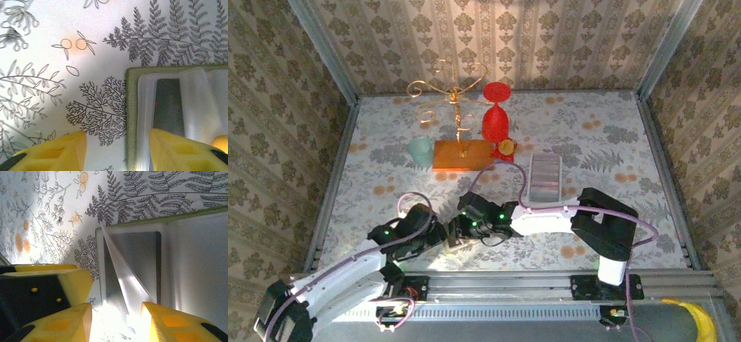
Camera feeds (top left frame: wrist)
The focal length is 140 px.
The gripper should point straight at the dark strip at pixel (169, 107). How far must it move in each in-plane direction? Right 4.0 cm and up 1.0 cm
